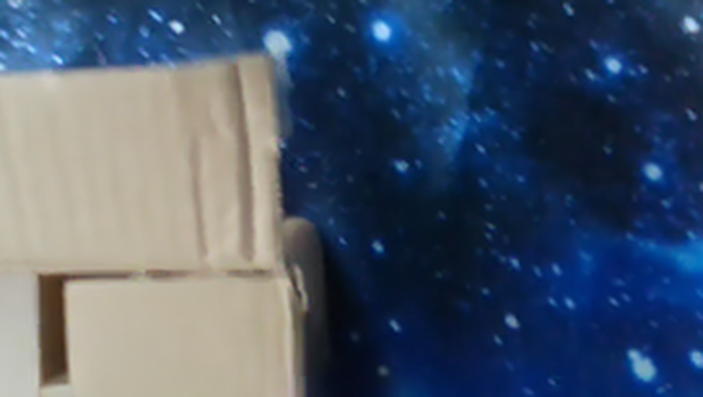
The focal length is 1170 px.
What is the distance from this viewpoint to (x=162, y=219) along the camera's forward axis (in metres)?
0.28

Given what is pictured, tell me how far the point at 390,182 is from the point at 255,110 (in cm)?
16.3

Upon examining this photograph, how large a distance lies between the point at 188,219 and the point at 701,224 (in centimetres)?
21.8

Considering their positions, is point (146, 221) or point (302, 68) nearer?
point (146, 221)

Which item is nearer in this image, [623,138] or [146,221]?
[146,221]

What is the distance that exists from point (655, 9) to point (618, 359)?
0.408ft

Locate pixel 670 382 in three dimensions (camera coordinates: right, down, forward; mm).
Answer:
(112, 64, 434)

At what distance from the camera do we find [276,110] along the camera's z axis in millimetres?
270

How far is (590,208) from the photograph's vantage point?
1.401 ft

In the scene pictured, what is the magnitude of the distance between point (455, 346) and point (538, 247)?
4.6 centimetres

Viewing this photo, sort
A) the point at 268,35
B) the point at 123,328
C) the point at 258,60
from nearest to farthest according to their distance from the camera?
the point at 258,60 < the point at 123,328 < the point at 268,35

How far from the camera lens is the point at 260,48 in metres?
0.42

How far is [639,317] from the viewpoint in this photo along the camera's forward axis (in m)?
0.43

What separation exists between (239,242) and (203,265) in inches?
0.45

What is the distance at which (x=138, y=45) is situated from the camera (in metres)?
0.42

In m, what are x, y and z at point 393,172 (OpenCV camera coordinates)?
(0.015, -0.009, 0.426)

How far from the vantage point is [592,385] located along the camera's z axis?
0.43 metres

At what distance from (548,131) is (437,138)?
39mm

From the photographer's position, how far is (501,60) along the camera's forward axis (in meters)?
0.42

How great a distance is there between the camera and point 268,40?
423mm

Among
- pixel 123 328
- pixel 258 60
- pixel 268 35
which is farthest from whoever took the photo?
pixel 268 35

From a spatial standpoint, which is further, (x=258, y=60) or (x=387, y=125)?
(x=387, y=125)

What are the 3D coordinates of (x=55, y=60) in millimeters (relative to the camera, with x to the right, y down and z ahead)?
(-110, -51, 426)
